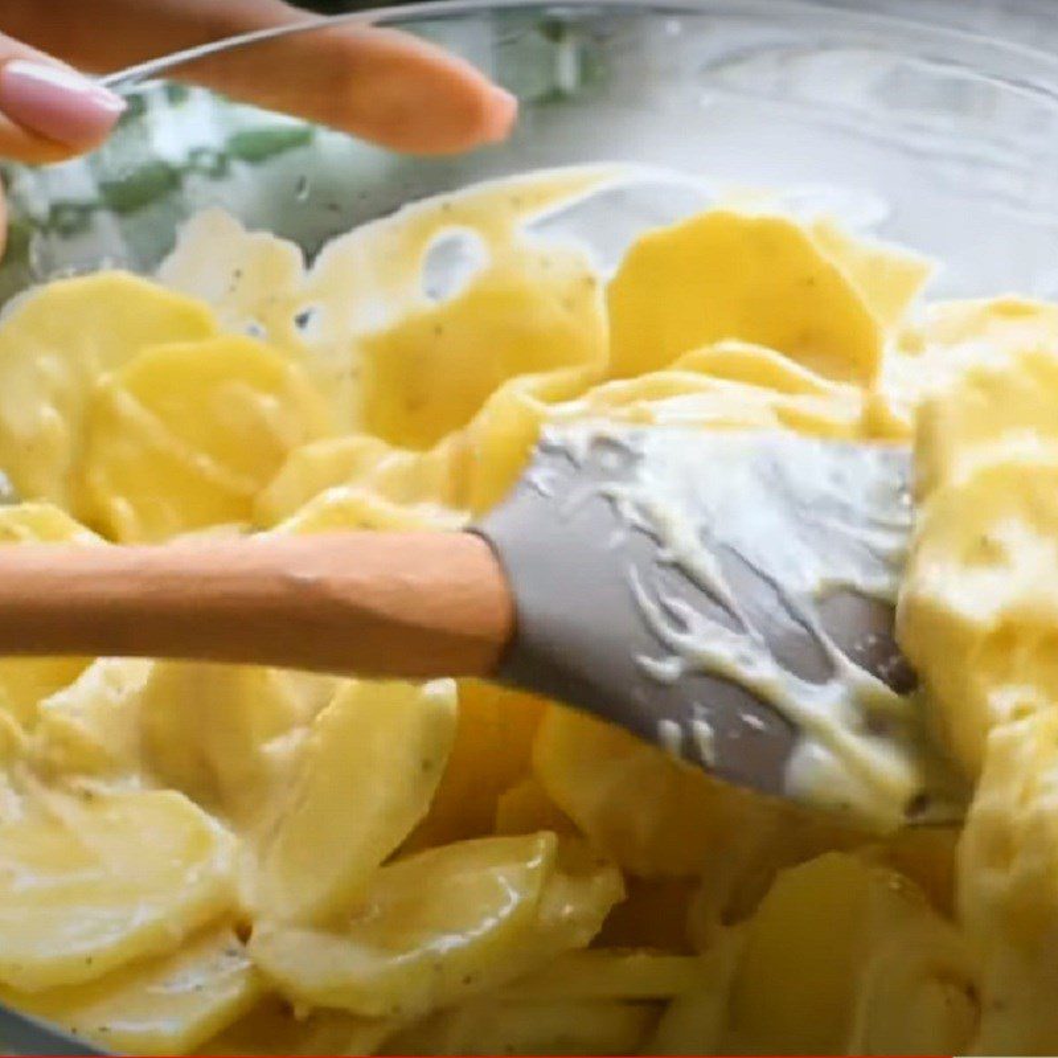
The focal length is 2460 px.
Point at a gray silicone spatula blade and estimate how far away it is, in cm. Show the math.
Location: (722, 602)
Opposite edges: (516, 487), (948, 780)
Size in the image = sqrt((948 - 516)**2 + (780 - 487)**2) = 522 px
Real size ~ 7.1 cm
Depth = focal length * real size / size in the image = 2460 * 7.1 / 522 = 33.5 cm
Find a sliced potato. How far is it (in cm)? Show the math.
Location: (446, 926)
Opposite edges: (277, 979), (618, 873)
Size in the image = sqrt((618 - 277)**2 + (979 - 873)**2) = 357 px
Real size ~ 4.8 cm
Depth = focal length * real size / size in the image = 2460 * 4.8 / 357 = 33.1 cm
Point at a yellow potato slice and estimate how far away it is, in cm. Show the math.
Location: (725, 396)
Opposite edges: (556, 406), (862, 396)
Size in the image = sqrt((862 - 556)**2 + (406 - 396)**2) = 306 px
Real size ~ 4.9 cm
Depth = focal length * real size / size in the image = 2460 * 4.9 / 306 = 39.4 cm
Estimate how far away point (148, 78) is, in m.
0.43
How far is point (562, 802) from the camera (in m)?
0.35
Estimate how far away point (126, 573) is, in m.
0.33
